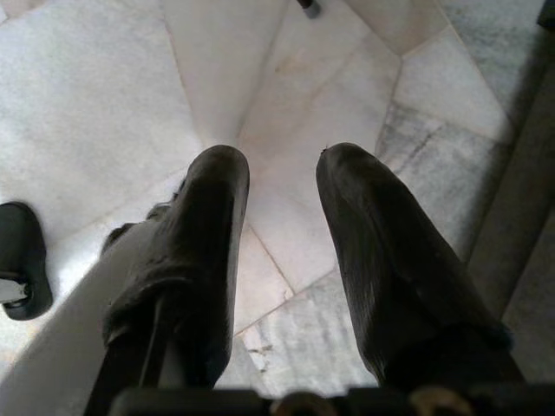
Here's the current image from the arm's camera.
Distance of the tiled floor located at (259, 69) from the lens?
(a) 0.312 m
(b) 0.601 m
b
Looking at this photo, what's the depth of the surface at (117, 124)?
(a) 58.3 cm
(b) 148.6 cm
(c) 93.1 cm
a
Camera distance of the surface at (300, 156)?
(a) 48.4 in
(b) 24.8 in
b
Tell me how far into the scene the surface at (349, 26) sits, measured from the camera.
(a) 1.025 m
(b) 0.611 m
b
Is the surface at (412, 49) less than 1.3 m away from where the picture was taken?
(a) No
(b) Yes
b
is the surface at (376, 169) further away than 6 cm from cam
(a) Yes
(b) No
a
